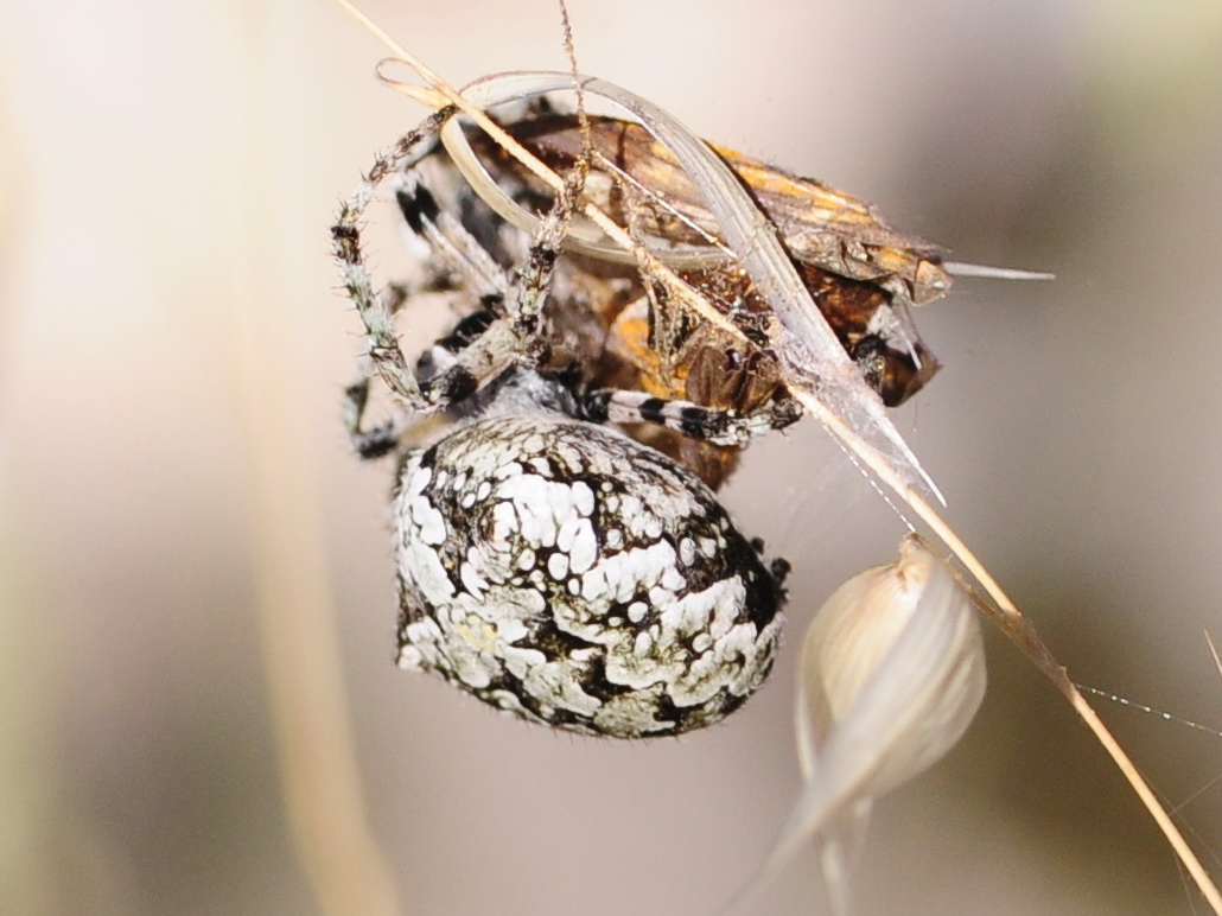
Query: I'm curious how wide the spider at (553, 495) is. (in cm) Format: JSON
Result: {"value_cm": 1.2}
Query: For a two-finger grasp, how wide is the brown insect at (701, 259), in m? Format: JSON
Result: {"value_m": 0.009}
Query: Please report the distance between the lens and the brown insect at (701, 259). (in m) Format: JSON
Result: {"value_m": 0.041}
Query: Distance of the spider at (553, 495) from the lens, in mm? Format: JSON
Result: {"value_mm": 39}
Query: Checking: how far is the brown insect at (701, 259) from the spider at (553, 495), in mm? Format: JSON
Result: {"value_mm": 9}
